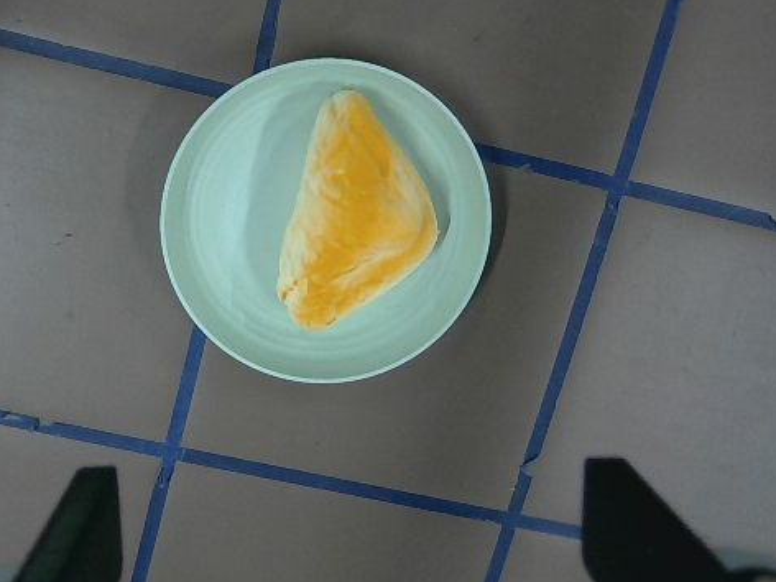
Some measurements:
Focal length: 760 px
**Compute the depth of the pale green plate at (222,217) in camera coordinates.**
The pale green plate at (222,217) sits about 470 millimeters away.

